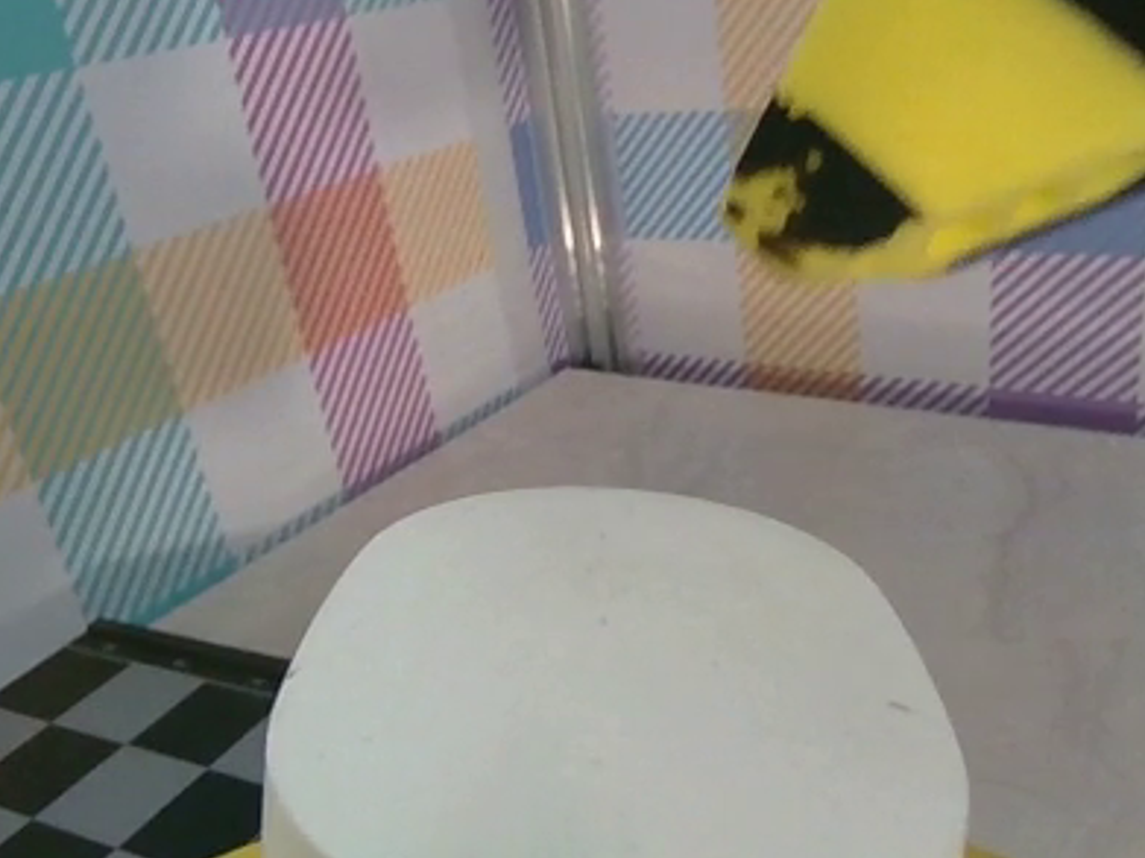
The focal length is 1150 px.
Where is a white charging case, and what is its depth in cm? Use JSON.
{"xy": [613, 812], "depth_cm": 5.4}
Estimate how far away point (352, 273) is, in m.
0.690
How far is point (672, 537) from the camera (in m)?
0.081
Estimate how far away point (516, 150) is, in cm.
80.1
